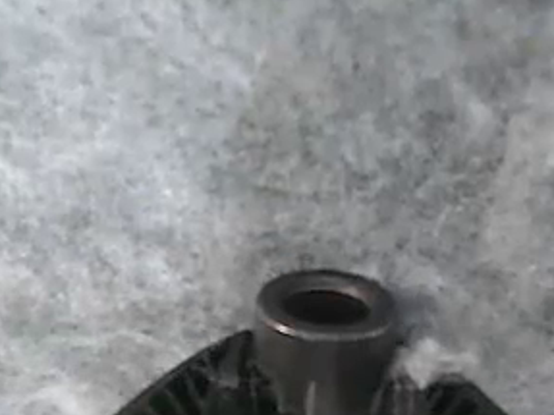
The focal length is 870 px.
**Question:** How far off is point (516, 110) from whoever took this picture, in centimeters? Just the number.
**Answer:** 10.5

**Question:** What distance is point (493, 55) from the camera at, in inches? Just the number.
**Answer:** 4.1

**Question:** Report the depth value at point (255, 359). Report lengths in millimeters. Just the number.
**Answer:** 113

